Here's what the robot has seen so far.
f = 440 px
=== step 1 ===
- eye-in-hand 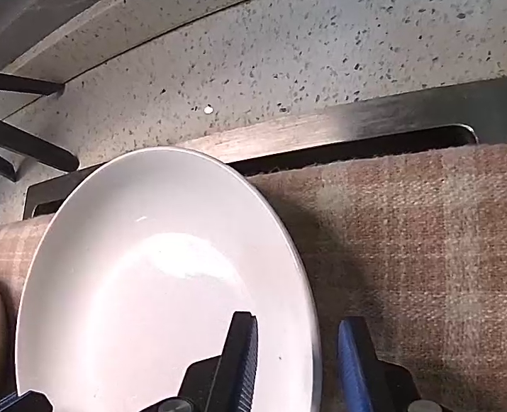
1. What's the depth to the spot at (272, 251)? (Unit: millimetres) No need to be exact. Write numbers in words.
One hundred fifty millimetres.
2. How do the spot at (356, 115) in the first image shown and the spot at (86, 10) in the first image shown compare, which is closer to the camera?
The spot at (356, 115) in the first image shown.
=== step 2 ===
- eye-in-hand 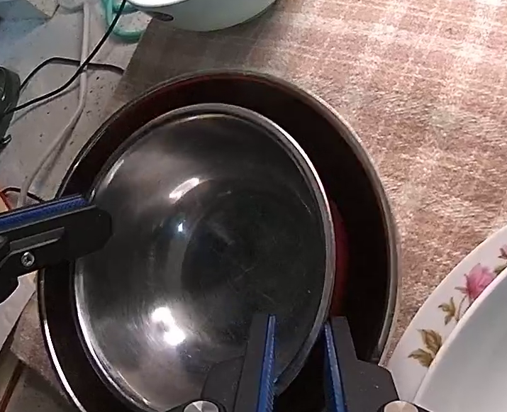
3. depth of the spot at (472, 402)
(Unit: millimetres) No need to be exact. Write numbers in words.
One hundred twenty millimetres.
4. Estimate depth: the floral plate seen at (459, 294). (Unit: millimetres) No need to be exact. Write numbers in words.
One hundred forty-one millimetres.
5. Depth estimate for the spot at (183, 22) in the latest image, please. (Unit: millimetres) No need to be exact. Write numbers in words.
Two hundred fourteen millimetres.
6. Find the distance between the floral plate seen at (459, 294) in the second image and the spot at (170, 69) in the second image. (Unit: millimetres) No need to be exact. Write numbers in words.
Two hundred thirteen millimetres.
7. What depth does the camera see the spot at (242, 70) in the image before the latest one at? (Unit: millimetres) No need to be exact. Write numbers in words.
Two hundred fifty millimetres.
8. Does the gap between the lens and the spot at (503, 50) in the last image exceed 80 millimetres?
Yes.
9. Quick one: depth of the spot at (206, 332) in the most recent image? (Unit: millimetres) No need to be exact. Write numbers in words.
One hundred sixty-seven millimetres.
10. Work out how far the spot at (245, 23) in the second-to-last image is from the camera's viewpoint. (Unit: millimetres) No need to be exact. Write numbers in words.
Two hundred fifty-nine millimetres.
